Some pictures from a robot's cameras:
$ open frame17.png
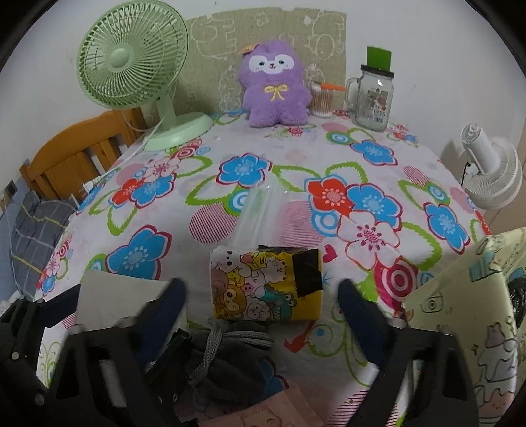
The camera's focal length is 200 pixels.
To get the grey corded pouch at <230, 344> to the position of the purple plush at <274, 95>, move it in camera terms 4.4 cm to the right, 31.4 cm up and 21.7 cm forward.
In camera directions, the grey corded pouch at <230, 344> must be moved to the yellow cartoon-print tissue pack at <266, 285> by 2.2 cm to the right, 3.3 cm up and 2.0 cm forward.
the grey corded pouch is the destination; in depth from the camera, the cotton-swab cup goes closer
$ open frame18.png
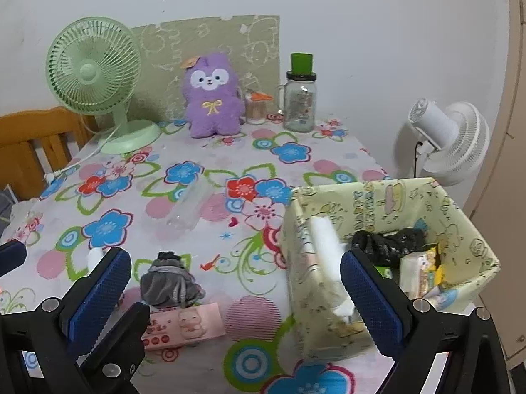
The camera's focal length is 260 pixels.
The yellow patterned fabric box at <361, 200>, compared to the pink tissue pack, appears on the right side in the image.
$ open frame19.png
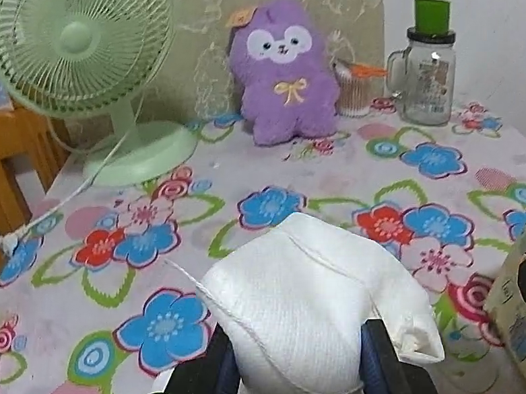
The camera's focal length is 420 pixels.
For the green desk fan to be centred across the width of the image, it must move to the right.
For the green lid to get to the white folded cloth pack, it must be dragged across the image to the left.
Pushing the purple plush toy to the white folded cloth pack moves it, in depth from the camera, closer
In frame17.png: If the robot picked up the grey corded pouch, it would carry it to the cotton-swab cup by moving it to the right in the frame.
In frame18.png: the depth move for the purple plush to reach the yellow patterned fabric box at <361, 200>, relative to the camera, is closer
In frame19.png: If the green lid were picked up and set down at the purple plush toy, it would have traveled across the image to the left.
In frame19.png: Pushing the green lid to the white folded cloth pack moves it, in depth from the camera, closer
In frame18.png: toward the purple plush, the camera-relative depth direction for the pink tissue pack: farther
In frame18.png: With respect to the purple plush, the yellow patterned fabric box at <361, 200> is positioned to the right in the frame.
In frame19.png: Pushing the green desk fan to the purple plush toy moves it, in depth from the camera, farther
